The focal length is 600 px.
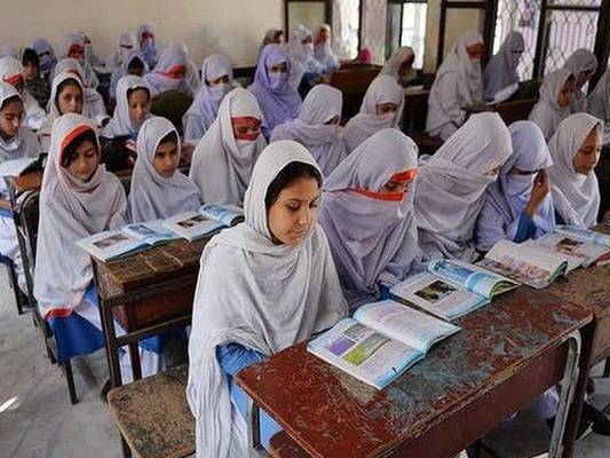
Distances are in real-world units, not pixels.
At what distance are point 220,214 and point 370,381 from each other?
49.5 inches

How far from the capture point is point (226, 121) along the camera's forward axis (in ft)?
10.7

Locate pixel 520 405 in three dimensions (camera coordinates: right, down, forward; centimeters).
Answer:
(55, 46, 155)

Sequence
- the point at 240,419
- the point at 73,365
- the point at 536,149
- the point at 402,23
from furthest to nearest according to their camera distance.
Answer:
the point at 402,23
the point at 73,365
the point at 536,149
the point at 240,419

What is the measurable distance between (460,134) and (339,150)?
167 centimetres

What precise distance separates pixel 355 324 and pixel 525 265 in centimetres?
71

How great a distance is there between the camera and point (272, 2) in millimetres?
8849

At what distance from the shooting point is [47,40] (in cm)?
738

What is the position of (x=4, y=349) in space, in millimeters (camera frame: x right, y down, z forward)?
(-1544, 619, 3116)

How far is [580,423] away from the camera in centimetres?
246

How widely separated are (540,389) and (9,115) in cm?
347

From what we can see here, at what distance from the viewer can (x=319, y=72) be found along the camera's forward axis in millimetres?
7994

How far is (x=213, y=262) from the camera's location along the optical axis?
1641mm

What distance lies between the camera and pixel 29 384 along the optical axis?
2.84m

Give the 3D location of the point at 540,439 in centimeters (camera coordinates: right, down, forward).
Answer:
(96, 85, 244)

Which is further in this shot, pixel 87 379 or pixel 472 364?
pixel 87 379

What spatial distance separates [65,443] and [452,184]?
1890 mm

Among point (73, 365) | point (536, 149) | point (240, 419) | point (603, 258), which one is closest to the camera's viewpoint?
point (240, 419)

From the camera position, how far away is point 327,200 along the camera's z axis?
2.16 meters

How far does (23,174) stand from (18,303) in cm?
91

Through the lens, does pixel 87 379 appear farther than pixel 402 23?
No

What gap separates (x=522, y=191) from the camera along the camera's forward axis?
2.56 metres

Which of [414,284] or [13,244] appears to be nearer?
[414,284]
